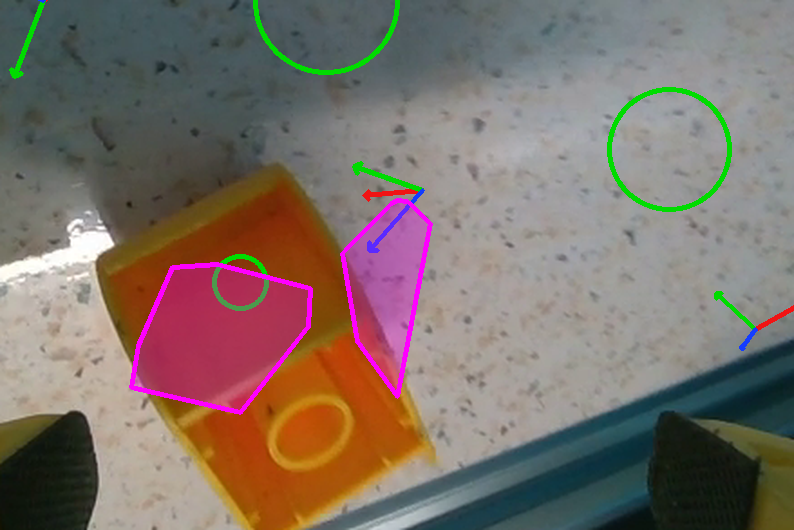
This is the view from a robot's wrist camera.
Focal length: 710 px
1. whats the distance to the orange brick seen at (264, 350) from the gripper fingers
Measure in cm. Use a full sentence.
The orange brick seen at (264, 350) is located 2 centimetres from the end effector's fingertips.
